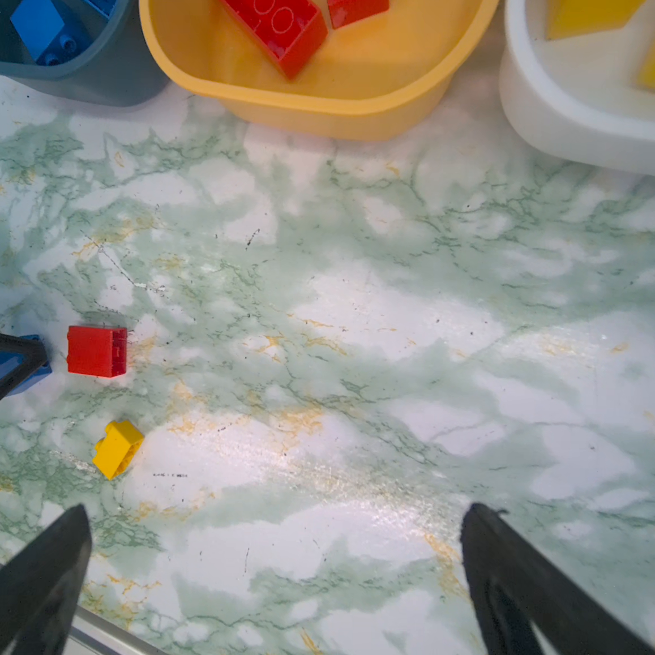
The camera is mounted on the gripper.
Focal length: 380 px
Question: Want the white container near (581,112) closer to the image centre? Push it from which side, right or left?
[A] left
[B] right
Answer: [B]

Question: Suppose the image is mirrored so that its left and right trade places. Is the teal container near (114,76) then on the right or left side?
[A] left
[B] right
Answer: [B]

